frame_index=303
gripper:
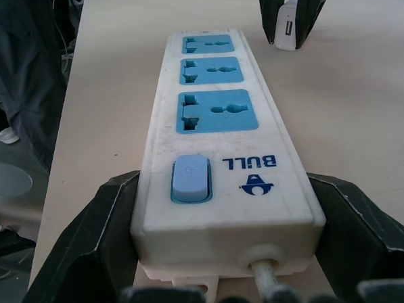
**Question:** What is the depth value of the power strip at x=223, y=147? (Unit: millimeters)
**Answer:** 92 millimetres

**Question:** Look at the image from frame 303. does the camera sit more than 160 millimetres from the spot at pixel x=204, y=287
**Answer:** no

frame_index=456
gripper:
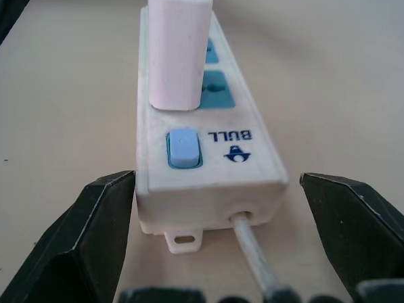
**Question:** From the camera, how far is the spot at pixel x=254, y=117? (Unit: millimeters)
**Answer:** 115 millimetres

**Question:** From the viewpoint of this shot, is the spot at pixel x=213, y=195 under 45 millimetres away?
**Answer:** no

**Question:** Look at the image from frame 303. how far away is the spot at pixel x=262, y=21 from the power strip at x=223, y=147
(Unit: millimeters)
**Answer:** 154 millimetres

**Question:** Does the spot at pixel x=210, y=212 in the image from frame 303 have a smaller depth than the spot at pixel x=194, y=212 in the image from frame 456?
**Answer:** yes

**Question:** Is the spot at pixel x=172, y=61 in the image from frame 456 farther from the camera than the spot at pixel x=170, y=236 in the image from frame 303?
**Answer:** yes

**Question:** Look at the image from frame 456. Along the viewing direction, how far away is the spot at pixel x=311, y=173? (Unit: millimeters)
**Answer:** 105 millimetres

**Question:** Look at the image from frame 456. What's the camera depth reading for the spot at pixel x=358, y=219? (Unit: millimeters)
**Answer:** 70 millimetres

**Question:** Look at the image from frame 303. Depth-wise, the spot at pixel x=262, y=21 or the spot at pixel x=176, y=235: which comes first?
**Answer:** the spot at pixel x=176, y=235

